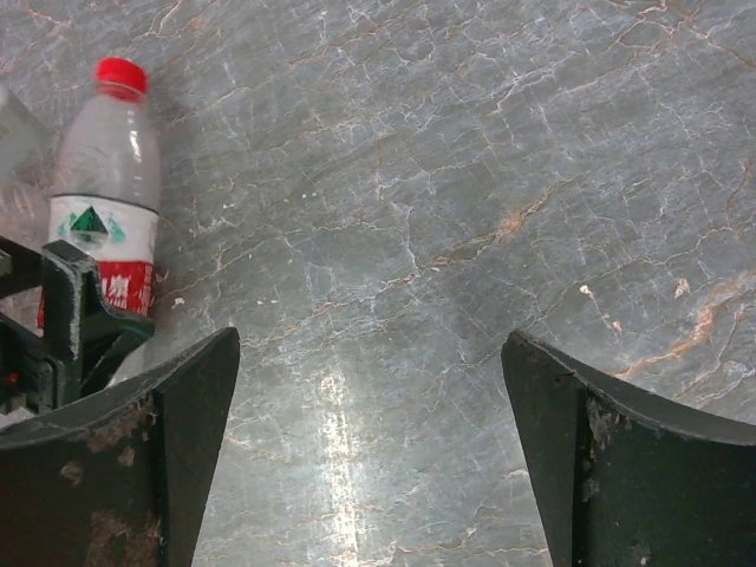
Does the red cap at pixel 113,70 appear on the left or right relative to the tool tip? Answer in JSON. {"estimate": "left"}
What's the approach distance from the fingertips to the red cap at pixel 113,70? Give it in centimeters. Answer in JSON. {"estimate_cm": 21.8}
